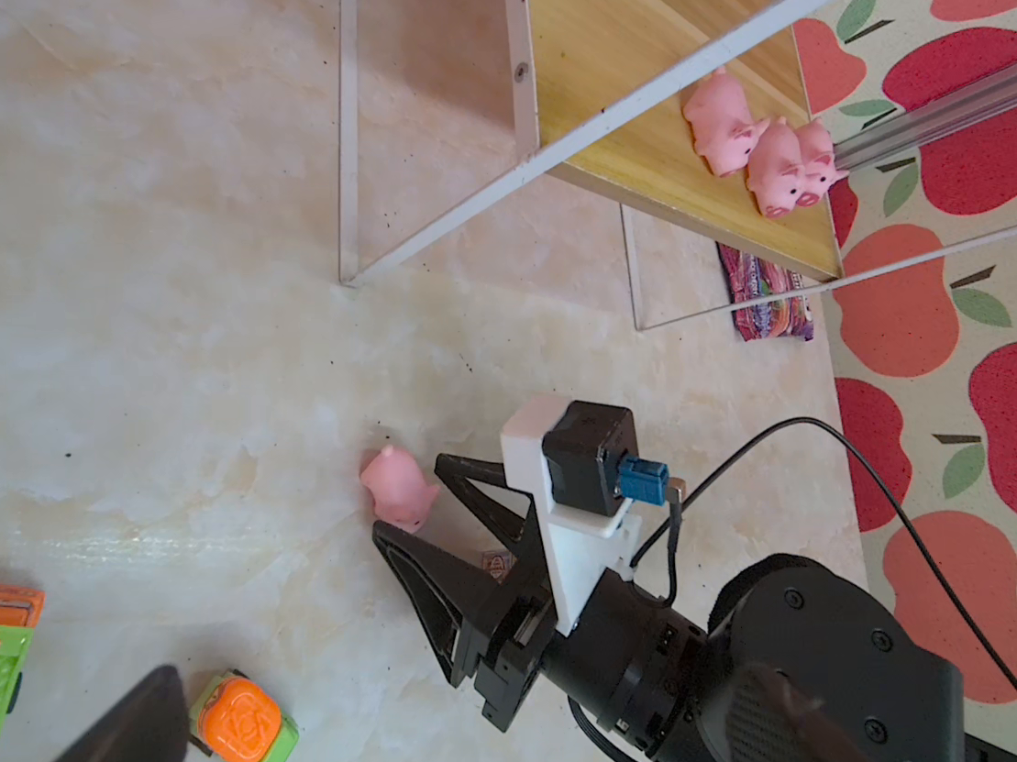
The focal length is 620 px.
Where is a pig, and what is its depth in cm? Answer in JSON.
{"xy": [393, 478], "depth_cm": 33.9}
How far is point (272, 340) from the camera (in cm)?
32.9
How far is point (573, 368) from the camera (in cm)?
47.6
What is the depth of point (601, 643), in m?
0.27
